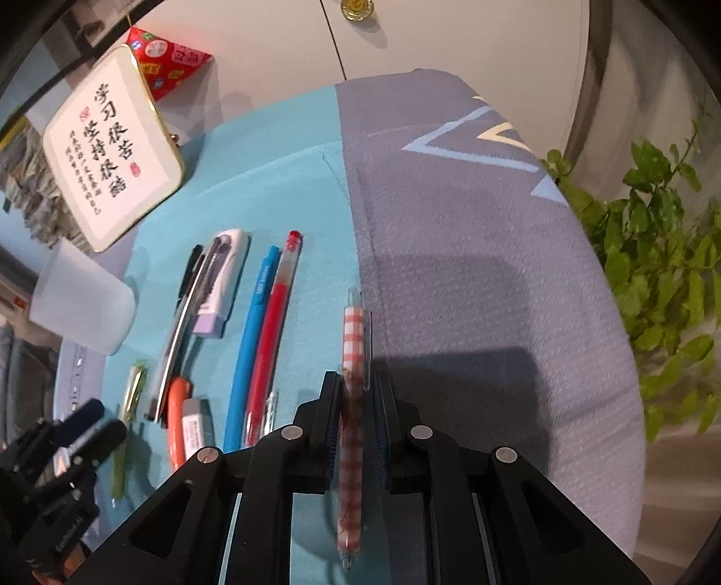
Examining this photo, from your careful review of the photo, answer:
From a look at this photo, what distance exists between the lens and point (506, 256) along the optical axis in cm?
13.8

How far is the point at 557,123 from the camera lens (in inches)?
16.57

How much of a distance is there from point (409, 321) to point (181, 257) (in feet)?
0.63

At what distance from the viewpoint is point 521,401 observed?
10.6 cm

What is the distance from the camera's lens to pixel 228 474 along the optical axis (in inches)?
2.39

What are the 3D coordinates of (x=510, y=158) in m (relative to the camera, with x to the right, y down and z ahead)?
(0.117, -0.114, 0.167)

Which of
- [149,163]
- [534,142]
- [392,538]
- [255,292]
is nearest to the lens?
[392,538]

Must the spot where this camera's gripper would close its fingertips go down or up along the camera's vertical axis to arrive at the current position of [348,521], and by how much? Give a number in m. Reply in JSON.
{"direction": "down", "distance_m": 0.055}

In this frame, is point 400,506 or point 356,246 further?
point 356,246

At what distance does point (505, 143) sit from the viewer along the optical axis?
17.4cm

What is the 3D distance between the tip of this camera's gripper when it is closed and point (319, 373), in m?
0.02

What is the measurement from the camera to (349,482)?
101 millimetres

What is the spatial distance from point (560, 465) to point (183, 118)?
30.10 inches

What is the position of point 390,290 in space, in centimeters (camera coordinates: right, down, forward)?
(1.7, -0.9, 14.5)

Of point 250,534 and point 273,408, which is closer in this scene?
point 250,534

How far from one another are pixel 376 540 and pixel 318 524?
2.8 cm

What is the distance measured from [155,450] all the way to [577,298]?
0.28 metres

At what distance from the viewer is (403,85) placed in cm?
25.0

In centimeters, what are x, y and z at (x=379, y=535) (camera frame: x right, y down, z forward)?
(1.0, 10.3, 9.4)

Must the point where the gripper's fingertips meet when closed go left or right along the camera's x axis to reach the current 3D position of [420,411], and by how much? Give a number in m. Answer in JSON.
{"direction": "right", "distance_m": 0.027}

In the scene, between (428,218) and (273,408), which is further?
(428,218)

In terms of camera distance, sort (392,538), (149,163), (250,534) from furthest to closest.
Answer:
(149,163) > (392,538) > (250,534)

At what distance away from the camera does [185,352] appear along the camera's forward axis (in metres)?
0.16

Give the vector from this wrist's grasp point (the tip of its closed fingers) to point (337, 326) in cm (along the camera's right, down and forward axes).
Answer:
(-1.2, -2.7, 1.4)

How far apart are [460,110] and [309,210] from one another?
0.590ft

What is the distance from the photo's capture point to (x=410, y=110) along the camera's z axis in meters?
0.22

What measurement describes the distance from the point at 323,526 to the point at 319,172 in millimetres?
231
